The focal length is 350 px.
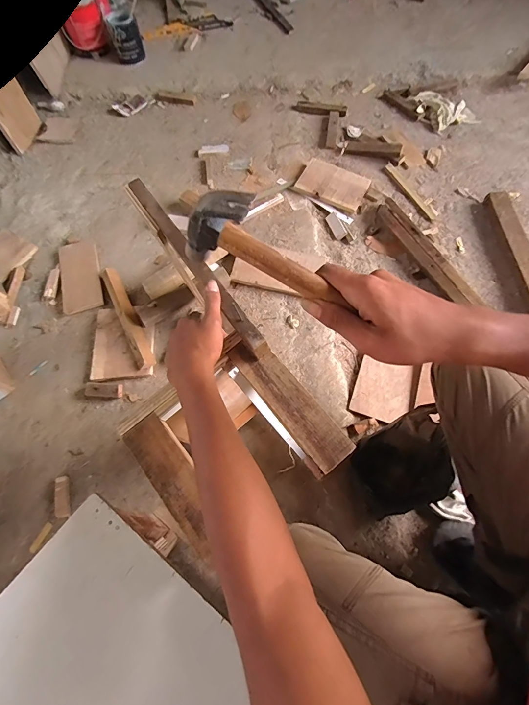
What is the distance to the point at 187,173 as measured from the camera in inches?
44.55

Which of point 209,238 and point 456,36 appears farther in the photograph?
point 456,36

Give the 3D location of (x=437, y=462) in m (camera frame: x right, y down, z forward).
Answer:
(0.339, 0.217, 0.695)

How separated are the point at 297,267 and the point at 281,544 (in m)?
0.239

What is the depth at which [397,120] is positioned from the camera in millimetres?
1196

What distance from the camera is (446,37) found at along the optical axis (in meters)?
1.329

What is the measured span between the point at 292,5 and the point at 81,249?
1422 mm

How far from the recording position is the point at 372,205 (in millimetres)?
1064

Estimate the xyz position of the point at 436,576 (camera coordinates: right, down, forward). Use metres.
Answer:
(0.316, 0.413, 0.648)

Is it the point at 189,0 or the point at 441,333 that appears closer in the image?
the point at 441,333

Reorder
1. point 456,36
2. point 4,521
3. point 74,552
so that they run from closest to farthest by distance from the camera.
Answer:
point 74,552, point 4,521, point 456,36

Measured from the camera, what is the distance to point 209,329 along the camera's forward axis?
44.7 centimetres

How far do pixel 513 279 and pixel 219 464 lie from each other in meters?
0.936

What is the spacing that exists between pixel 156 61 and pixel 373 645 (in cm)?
177.6

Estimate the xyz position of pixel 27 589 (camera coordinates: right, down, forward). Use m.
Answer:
(-0.293, 0.294, 0.431)

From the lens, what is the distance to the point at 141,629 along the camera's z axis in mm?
418

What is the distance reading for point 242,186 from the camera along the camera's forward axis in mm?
1095

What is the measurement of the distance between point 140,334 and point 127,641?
604mm

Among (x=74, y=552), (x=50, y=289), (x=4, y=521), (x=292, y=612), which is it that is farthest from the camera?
(x=50, y=289)

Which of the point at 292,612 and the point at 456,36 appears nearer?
the point at 292,612

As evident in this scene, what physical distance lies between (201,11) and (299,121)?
75.2 centimetres

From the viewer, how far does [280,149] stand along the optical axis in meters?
1.184

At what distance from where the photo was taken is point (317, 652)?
0.232 m
